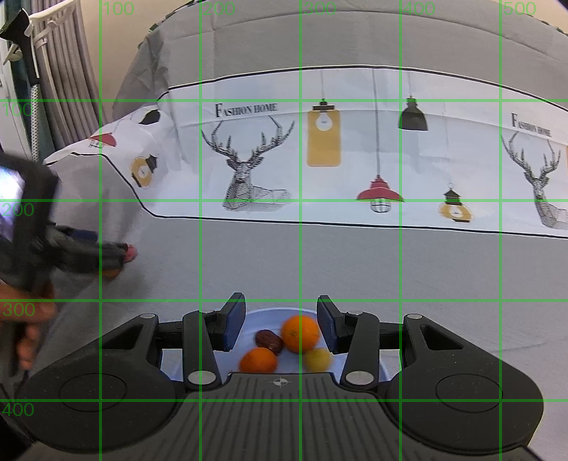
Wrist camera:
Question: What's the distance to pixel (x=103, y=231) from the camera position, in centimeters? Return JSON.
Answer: {"result_cm": 38.2}

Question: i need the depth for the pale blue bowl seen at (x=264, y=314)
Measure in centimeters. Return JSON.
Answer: {"result_cm": 26.8}

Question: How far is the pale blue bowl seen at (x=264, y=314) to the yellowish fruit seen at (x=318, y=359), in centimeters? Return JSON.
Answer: {"result_cm": 7.3}

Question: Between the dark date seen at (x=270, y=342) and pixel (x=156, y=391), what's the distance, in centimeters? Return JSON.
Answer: {"result_cm": 20.8}

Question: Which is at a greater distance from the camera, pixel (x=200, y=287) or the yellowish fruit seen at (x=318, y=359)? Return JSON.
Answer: {"result": "pixel (x=200, y=287)"}

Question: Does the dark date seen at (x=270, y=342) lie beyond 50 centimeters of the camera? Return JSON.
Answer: {"result": false}

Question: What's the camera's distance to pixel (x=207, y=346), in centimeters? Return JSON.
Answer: {"result_cm": 7.1}

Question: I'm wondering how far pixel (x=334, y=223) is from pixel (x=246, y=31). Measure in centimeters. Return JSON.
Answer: {"result_cm": 43.1}

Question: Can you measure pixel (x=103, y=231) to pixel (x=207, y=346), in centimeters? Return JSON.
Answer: {"result_cm": 42.2}

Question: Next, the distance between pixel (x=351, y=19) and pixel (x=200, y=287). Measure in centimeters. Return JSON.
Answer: {"result_cm": 54.2}

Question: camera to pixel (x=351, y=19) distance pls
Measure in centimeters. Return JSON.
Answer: {"result_cm": 38.5}

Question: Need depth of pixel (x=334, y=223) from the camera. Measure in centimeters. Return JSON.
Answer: {"result_cm": 40.7}

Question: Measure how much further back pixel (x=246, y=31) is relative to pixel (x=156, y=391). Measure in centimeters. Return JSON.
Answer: {"result_cm": 38.9}

